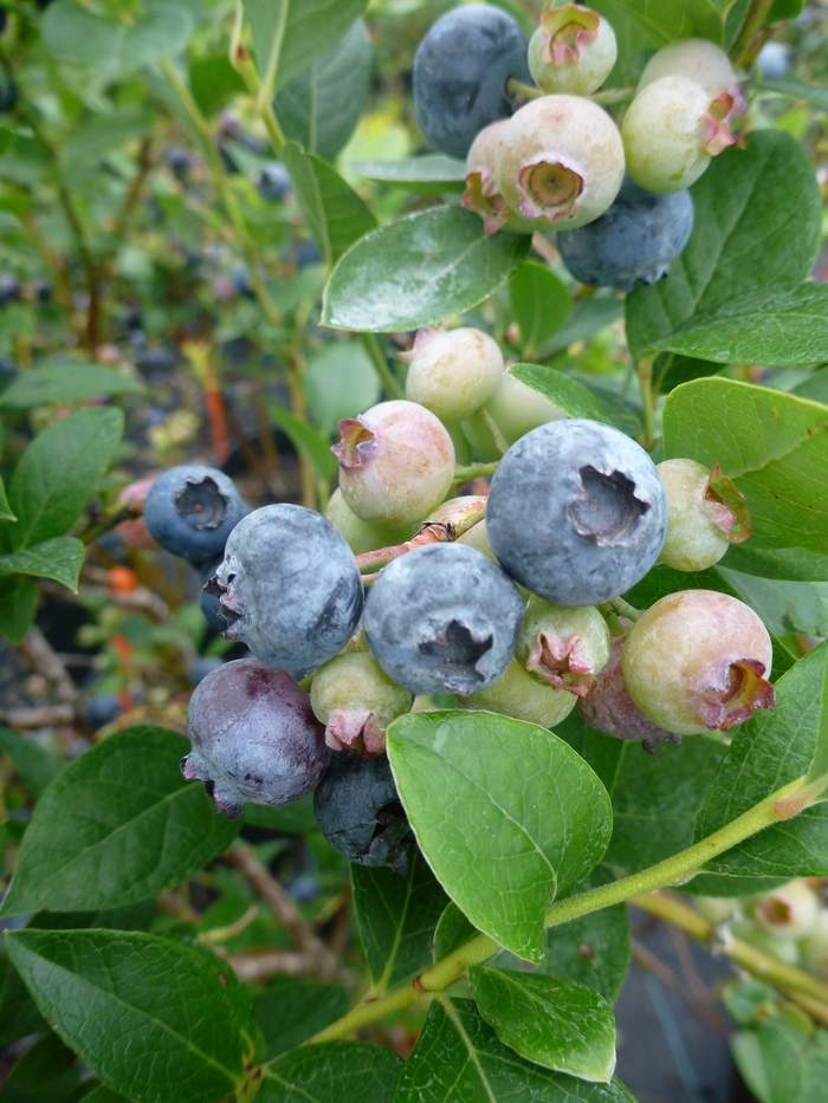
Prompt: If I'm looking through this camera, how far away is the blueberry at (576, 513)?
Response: 8.9 cm

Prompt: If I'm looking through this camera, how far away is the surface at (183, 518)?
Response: 13.7 cm

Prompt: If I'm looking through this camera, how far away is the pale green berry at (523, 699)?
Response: 10.0 cm

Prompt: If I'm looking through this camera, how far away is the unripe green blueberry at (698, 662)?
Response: 9.4 cm

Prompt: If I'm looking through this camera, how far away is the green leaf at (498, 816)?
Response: 9.4 cm

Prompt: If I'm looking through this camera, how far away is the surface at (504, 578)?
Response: 9.2 cm

